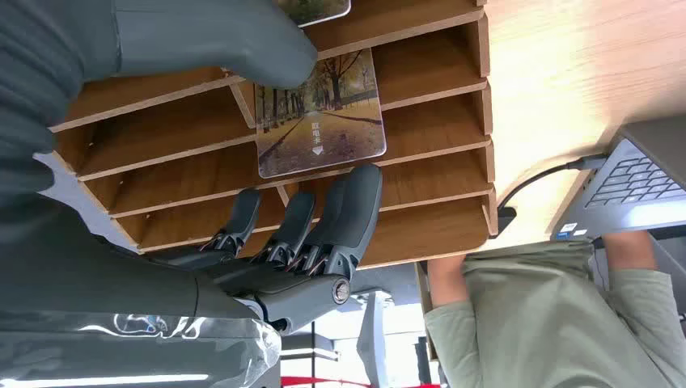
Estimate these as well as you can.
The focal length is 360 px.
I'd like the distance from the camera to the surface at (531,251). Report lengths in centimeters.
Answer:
99.8
